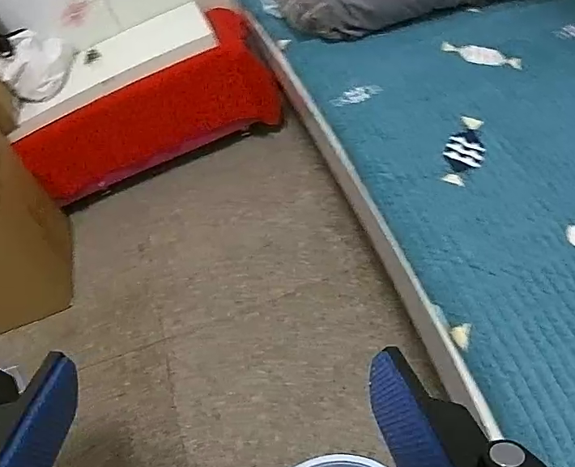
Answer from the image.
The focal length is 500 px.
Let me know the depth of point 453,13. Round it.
I'd estimate 106 cm.
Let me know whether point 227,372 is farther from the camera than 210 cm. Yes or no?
No.
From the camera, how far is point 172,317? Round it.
Maybe 124 cm.
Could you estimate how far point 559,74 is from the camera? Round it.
Approximately 85 cm.
